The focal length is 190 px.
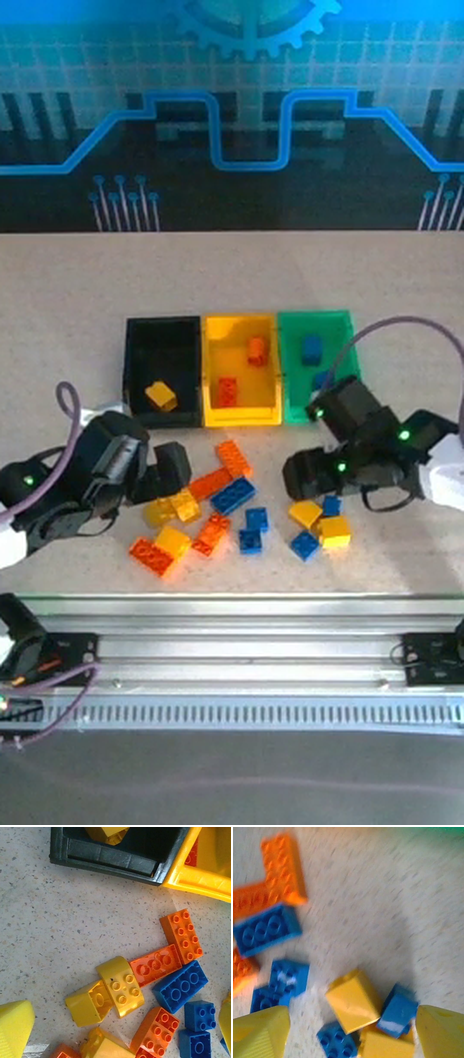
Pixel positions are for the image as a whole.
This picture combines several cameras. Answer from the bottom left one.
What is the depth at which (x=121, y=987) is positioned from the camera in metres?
0.195

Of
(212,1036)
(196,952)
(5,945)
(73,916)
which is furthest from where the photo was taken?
(212,1036)

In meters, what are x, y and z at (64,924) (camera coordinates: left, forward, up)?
(0.054, 0.201, 0.019)

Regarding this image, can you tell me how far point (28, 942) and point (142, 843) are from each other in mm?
181

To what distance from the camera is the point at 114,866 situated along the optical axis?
0.624ft

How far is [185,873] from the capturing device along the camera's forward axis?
202mm

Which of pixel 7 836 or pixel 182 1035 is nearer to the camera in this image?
pixel 7 836

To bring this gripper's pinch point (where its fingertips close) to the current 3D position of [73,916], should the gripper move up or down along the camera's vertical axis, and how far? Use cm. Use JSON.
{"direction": "up", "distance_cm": 6.2}

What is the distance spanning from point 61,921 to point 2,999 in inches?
3.67

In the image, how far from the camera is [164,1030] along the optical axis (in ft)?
0.672

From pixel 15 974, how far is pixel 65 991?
5.0 cm

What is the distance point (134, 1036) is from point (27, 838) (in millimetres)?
244

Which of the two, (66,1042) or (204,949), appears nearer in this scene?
(66,1042)

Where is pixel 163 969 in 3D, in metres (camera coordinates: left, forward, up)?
(-0.058, 0.223, -0.033)

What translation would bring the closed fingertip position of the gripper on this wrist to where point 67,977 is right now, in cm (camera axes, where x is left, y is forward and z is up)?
(5.5, 10.4, -0.3)

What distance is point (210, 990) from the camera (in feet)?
0.837

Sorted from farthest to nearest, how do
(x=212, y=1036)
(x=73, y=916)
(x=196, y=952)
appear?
(x=212, y=1036) → (x=196, y=952) → (x=73, y=916)

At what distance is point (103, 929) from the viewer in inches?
8.45

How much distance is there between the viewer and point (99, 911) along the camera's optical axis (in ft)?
0.705

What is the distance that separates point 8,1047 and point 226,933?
0.295m

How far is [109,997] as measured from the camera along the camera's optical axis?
0.199 meters

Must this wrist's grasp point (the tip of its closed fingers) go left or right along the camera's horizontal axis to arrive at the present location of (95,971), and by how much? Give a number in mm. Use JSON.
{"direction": "left", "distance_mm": 27}

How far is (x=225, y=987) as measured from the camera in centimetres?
26.5

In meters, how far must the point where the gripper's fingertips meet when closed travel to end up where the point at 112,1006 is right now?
0.111

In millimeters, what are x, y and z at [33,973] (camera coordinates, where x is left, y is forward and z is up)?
(81, 188, -30)

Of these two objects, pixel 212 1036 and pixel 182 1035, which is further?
pixel 212 1036

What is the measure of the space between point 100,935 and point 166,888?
11.2cm
